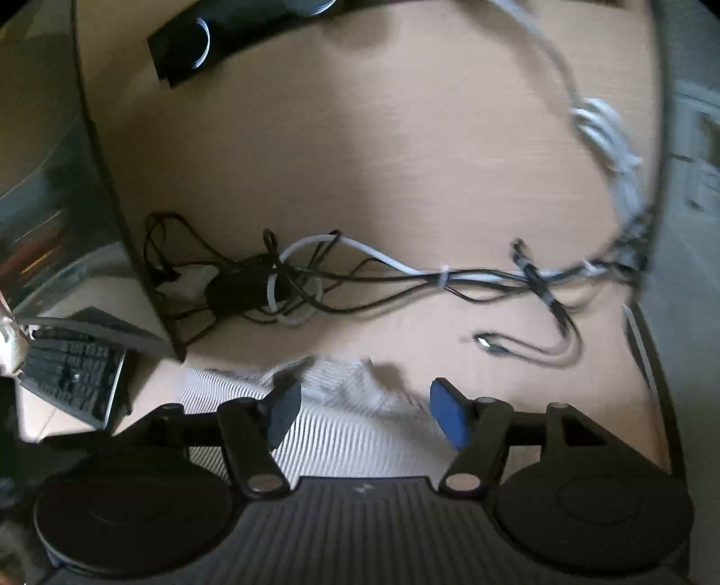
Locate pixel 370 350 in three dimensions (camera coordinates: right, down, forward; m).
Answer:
(0.007, 0.042, 0.312)

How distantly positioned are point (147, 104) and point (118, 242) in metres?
0.296

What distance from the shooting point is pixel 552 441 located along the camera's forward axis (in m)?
0.068

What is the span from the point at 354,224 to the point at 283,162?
0.107 m

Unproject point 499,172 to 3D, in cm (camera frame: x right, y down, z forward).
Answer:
(12.9, -12.6, 28.3)

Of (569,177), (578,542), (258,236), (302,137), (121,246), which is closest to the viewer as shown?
(578,542)

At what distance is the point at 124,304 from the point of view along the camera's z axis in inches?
8.53

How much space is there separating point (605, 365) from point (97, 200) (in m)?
0.401

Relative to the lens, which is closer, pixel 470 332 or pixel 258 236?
pixel 470 332

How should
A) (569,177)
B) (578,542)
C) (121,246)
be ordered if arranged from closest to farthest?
(578,542)
(121,246)
(569,177)

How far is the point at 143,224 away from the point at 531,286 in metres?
0.559

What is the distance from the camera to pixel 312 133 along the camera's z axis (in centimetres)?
31.0

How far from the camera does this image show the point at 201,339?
1.271 ft

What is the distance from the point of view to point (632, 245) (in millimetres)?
242

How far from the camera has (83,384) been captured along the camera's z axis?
322 millimetres

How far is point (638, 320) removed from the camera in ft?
0.707

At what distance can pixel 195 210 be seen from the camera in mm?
416

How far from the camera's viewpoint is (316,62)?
256 mm

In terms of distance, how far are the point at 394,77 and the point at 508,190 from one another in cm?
15.1

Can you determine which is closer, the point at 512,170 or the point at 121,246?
the point at 121,246

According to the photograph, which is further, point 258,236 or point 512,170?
point 258,236

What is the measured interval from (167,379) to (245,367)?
11.2 cm

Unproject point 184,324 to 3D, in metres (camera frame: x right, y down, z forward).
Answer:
(-0.244, 0.025, 0.415)
